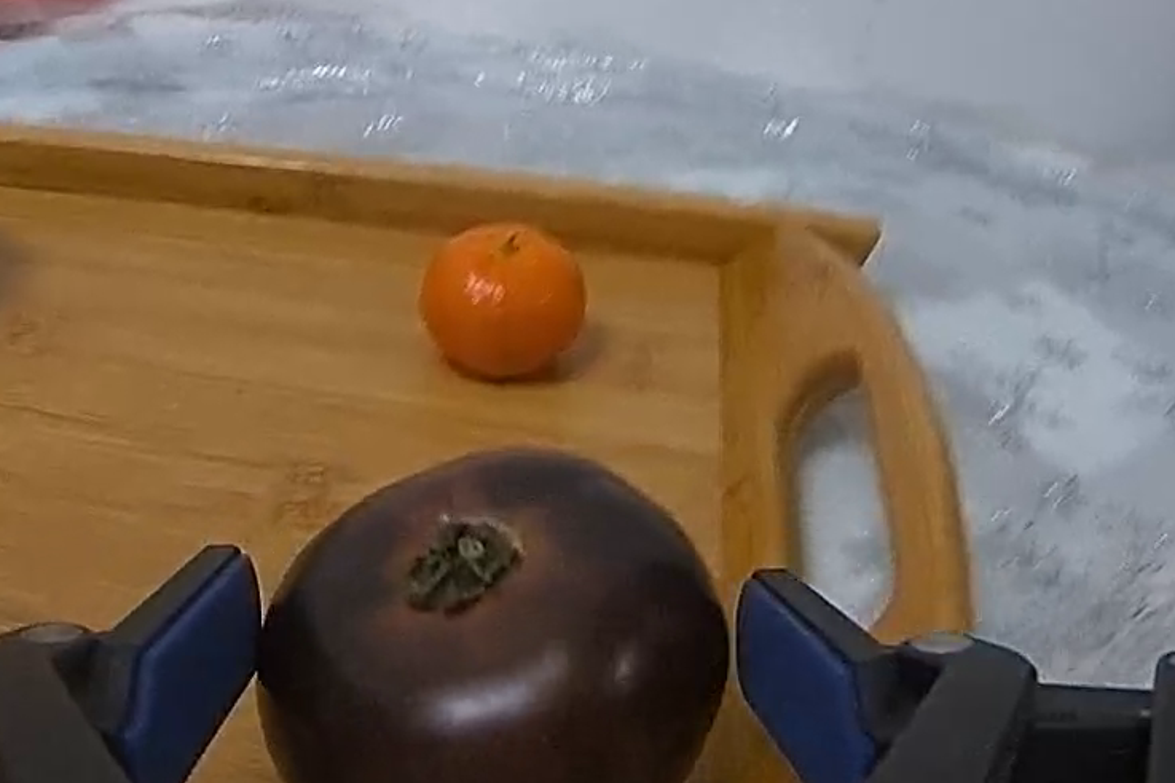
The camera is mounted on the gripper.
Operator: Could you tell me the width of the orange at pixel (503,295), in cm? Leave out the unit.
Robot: 3.8
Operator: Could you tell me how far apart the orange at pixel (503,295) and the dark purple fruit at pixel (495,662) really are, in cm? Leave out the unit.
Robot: 15.0
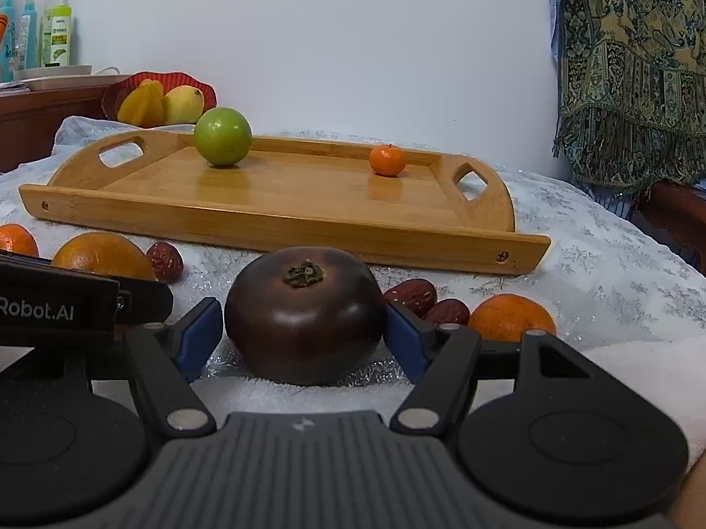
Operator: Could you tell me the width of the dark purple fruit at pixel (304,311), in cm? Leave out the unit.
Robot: 5.5
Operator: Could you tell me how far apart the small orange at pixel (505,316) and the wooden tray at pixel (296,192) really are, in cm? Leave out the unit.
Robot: 21.7
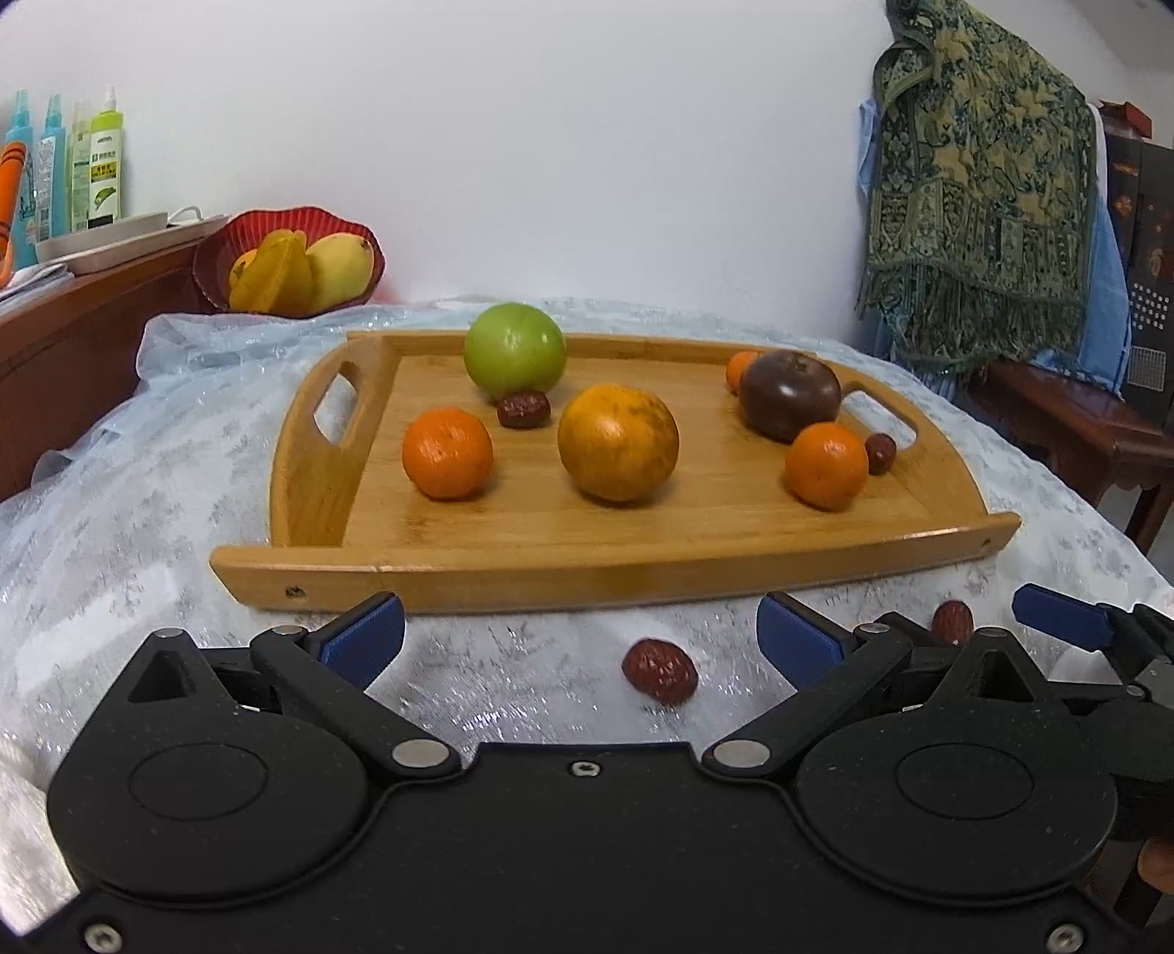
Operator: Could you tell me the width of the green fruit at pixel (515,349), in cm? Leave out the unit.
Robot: 5.8
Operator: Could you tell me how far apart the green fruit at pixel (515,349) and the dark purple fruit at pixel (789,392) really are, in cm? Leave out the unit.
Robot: 16.0
